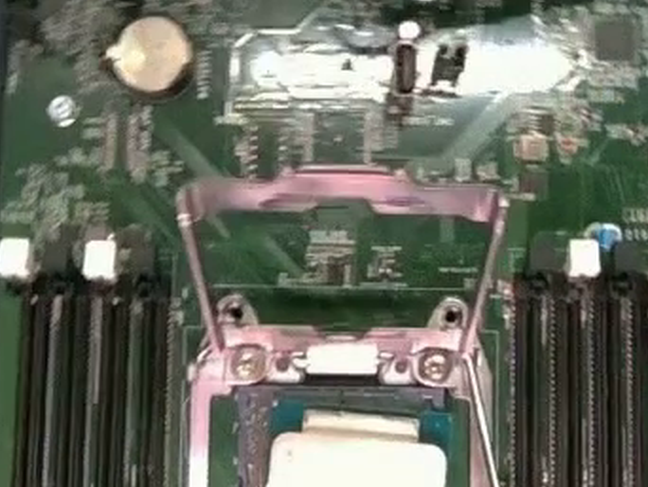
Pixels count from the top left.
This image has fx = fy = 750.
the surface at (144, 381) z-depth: 19.3 centimeters.
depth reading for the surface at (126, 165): 20.0 centimeters.
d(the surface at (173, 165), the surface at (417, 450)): 9.6 centimeters.
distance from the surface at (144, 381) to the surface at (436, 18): 12.2 centimeters.
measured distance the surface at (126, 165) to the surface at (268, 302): 5.2 centimeters.
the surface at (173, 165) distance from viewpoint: 19.9 centimeters.
